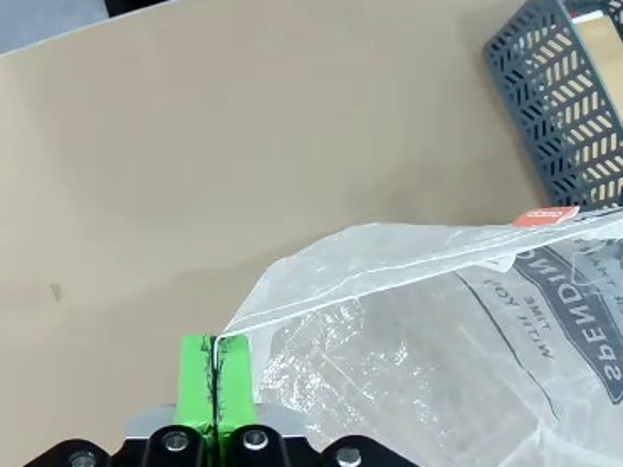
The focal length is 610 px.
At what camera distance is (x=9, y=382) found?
381 mm

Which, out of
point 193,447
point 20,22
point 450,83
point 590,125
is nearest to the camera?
point 193,447

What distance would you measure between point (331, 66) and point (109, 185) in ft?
0.663

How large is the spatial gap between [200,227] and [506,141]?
0.274 metres

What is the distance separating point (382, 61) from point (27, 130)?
0.292 m

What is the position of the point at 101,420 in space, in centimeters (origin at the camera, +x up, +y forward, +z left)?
(-13.3, 39.4, 14.3)

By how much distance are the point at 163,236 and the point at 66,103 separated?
0.125m

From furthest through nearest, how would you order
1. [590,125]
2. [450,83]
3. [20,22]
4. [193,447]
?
1. [20,22]
2. [450,83]
3. [590,125]
4. [193,447]

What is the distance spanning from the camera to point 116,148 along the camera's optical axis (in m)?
0.427

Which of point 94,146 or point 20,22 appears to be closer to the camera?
point 94,146

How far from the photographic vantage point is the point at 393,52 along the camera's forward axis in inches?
19.80

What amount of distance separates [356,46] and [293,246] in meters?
0.179

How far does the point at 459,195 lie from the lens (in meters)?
0.494

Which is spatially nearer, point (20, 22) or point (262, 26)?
point (262, 26)

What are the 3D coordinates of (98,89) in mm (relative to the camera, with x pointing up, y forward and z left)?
(108, 430, 159)

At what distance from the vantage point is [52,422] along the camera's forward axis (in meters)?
0.385

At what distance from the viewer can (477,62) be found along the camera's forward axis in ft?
1.718

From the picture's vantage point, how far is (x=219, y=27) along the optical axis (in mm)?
464

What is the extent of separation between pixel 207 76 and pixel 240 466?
1.297 feet

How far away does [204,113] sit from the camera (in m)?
0.450

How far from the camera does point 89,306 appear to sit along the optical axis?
0.405 m

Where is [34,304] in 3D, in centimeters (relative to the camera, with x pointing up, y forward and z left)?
(-5.2, 39.4, 19.2)

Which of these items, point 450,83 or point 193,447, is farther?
point 450,83
